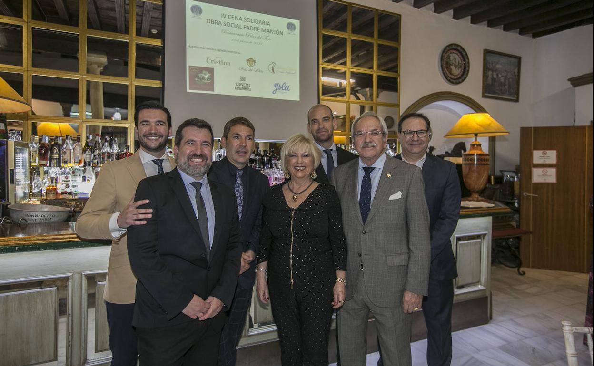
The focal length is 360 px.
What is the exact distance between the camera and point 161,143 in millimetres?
1803

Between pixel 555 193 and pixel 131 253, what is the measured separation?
6.07 metres

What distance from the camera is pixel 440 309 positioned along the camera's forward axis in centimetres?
240

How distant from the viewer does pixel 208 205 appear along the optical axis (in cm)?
157

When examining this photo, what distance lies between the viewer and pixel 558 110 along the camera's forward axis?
20.7 ft

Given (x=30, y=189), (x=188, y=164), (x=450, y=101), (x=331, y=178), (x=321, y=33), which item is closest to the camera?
(x=188, y=164)

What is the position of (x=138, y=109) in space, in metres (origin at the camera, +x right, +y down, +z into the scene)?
(-0.80, -0.37, 1.80)

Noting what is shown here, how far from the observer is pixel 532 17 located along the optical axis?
18.5ft

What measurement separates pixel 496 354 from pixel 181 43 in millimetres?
4166

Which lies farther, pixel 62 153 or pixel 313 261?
pixel 62 153

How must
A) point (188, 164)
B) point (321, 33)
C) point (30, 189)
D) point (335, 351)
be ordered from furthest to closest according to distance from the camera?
1. point (321, 33)
2. point (30, 189)
3. point (335, 351)
4. point (188, 164)

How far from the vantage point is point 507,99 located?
20.4 ft

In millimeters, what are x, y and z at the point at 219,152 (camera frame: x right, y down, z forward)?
(-824, -325, 3770)

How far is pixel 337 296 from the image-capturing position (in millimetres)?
1820

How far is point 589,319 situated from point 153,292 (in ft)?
10.7

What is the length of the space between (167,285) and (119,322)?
514 millimetres

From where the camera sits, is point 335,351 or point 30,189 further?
point 30,189

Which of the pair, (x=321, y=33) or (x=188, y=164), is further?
(x=321, y=33)

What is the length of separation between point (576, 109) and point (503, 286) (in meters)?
3.60

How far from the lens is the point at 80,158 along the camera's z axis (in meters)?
3.55

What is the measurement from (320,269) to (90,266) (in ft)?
4.47

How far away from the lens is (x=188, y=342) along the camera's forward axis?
1480mm

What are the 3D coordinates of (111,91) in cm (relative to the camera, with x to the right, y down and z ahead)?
(-200, -99, 384)
